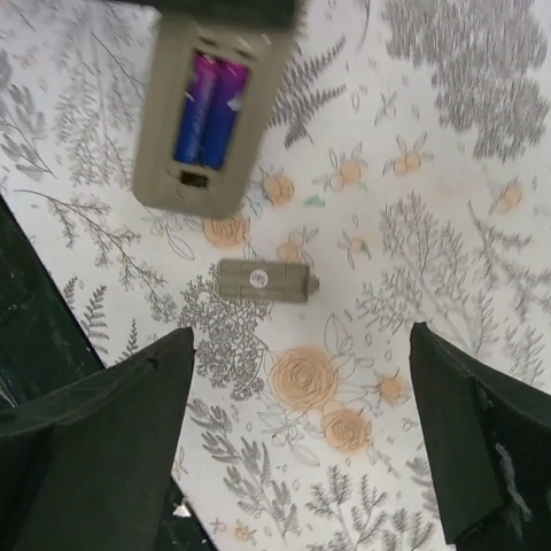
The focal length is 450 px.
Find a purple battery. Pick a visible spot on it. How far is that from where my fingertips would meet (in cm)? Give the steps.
Where the fingertips would meet: pixel (301, 338), depth ≈ 14.9 cm
Purple battery: pixel (199, 94), depth ≈ 16.7 cm
Ahead = object depth - fingertip depth = 16.7 - 14.9 = 1.8 cm
Right of the fingertips ≈ -3.8 cm
Down from the fingertips ≈ -8.8 cm
Distance = √(ahead² + right² + down²) = √(1.8² + (-3.8)² + (-8.8)²) = 9.8 cm
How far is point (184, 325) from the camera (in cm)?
28.2
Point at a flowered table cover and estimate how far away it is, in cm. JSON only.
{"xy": [464, 163], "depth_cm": 26.0}
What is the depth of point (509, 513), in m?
0.078
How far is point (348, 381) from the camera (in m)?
0.276
